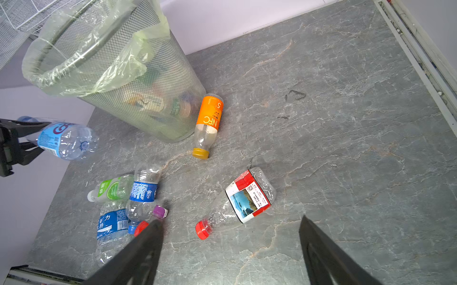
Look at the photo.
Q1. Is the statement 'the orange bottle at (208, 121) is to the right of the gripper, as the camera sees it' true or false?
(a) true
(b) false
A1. b

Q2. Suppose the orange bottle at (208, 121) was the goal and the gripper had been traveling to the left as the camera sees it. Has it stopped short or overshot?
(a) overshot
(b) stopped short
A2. b

